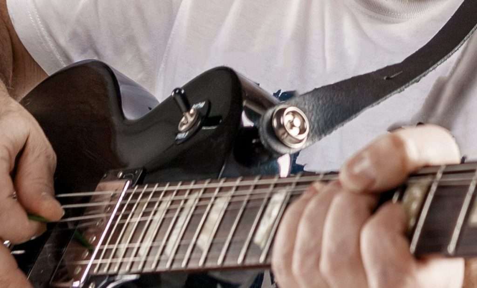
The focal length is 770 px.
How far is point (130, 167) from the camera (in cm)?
52.6
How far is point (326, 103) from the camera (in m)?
0.51
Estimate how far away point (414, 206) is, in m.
0.35
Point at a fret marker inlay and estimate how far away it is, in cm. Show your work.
Position in the image: (269, 218)
Edges: (257, 244), (282, 189)
Apparent size = √((282 - 257)² + (244 - 189)²) = 60 px
Physical size ≈ 3.2 cm
Depth = focal length · physical size / apparent size = 770 · 3.2 / 60 = 41.1 cm
